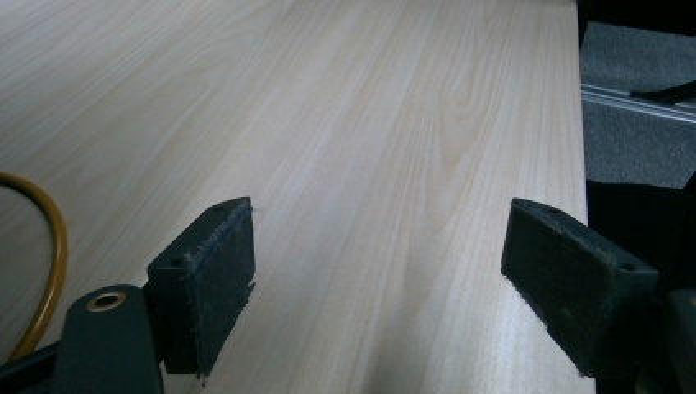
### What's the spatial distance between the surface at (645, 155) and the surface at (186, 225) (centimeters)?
134.1 cm

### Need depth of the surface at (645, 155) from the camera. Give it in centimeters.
107.3 cm

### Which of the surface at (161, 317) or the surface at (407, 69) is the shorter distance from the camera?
The surface at (161, 317)

